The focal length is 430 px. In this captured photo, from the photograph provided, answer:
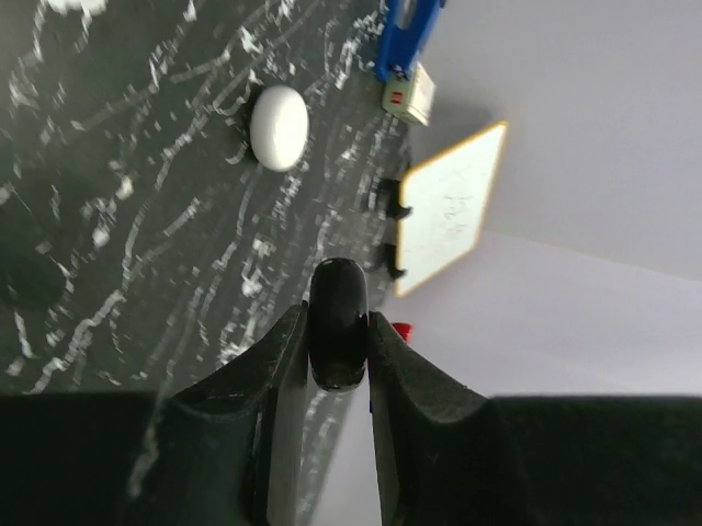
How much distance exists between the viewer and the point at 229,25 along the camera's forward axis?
8.31 inches

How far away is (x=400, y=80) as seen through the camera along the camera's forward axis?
46.0cm

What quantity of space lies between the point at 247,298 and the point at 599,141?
57.3 cm

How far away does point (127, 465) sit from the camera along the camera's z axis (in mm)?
33

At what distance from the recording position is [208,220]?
23.5 cm

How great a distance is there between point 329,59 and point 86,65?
221 millimetres

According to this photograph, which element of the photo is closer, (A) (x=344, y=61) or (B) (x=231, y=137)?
(B) (x=231, y=137)

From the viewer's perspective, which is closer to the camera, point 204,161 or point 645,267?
point 204,161

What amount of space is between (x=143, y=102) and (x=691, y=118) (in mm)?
639

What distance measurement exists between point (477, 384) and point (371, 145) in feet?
1.659

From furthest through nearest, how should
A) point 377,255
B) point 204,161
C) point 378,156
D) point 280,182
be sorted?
point 377,255, point 378,156, point 280,182, point 204,161

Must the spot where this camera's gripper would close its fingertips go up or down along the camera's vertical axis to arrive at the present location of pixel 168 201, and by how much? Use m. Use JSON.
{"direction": "up", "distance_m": 0.049}

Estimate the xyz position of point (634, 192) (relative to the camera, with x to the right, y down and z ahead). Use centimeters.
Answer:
(46.4, -11.7, 67.6)

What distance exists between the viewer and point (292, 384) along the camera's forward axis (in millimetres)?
99

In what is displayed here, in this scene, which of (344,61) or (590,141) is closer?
(344,61)

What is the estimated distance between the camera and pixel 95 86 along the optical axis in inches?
5.96

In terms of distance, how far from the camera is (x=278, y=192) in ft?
1.003

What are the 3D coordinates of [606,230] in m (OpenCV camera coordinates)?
(0.484, -0.065, 0.783)

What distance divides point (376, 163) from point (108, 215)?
410 millimetres

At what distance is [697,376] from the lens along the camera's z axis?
0.727 meters

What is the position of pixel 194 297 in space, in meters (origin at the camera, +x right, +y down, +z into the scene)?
(-0.083, 0.018, 0.240)

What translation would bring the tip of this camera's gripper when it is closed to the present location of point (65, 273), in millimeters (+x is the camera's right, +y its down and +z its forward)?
(-101, -16, 9)

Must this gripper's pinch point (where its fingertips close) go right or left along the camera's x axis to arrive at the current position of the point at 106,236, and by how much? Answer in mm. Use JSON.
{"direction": "left", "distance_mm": 93}

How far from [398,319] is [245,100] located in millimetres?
675

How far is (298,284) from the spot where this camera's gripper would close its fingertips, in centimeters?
24.1

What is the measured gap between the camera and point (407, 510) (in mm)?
70

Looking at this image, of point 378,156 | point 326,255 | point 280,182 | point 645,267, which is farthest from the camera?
point 645,267
